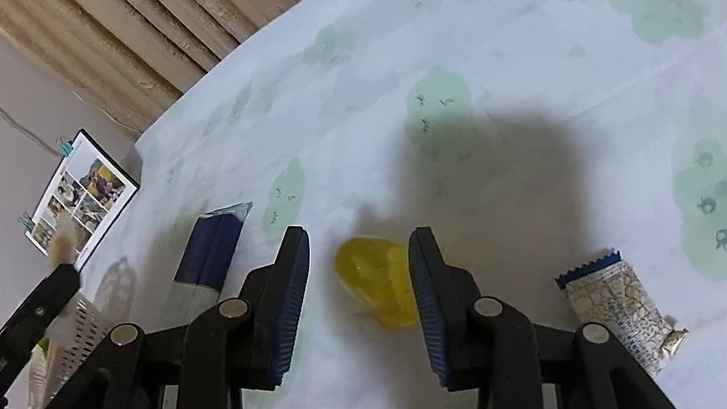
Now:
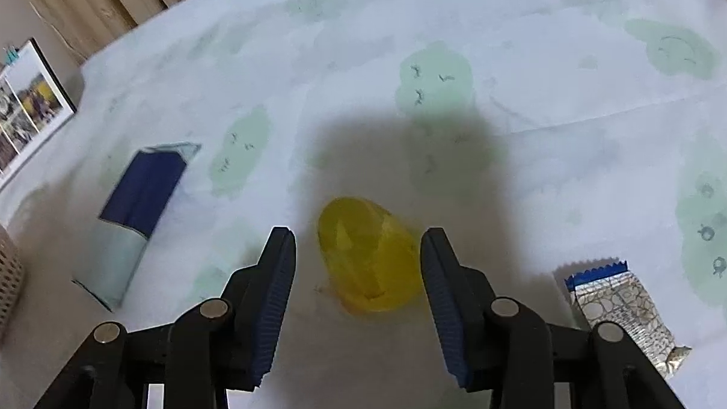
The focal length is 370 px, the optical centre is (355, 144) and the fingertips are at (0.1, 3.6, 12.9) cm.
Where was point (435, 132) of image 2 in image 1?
[441, 155]
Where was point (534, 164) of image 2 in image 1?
[530, 169]
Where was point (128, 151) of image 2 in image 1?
[190, 218]
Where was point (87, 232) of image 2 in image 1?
[166, 294]
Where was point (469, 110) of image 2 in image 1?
[469, 128]
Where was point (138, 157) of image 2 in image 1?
[199, 223]
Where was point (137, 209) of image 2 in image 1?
[206, 268]
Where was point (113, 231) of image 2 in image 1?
[188, 291]
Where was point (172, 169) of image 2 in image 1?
[231, 229]
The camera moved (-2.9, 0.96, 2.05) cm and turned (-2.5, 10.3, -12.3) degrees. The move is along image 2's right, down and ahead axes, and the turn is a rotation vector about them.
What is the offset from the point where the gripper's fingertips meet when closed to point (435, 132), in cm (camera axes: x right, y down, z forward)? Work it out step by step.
In image 1: (441, 155)
Lens distortion: small
Corrected for the turn = (441, 155) rotated by (2.5, -10.3, 12.3) degrees = (371, 149)
Shift in x = 371 - 435 = -64 px
Pixels from centre = 371 - 355 = 16 px
Depth = (focal length * move right - pixels from centre * move ahead) / shift = (370 * (-2.9) - 16 * 2.05) / (-64) = (-1073 - 32.8) / (-64) = -1105.8 / (-64) = 17.3 cm
Right of the camera = (x - centre x) * depth / focal length = (435 - 355) * 17.3 / 370 = 3.7 cm
Down from the camera = (y - centre y) * depth / focal length = (132 - 144) * 17.3 / 370 = -0.6 cm
Offset = (right, down, depth) - fingertips = (3.7, -0.6, 17.3) - (0.1, 3.6, 12.9) = (3.6, -4.2, 4.4) cm
Between the fingers? no
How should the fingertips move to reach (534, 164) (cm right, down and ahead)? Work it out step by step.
In image 1: (530, 169)
Lens distortion: large, but it has little effect on this depth
Corrected for the turn = (530, 169) rotated by (2.5, -10.3, 12.3) degrees = (447, 179)
Shift in x = 447 - 534 = -87 px
Pixels from centre = 447 - 355 = 92 px
Depth = (focal length * move right - pixels from centre * move ahead) / shift = (370 * (-2.9) - 92 * 2.05) / (-87) = (-1073 - 188.6) / (-87) = -1261.6 / (-87) = 14.5 cm
Right of the camera ≈ 7.6 cm
Down from the camera ≈ 0.9 cm
Offset = (right, down, depth) - fingertips = (7.6, 0.9, 14.5) - (0.1, 3.6, 12.9) = (7.5, -2.7, 1.6) cm
Between the fingers? no
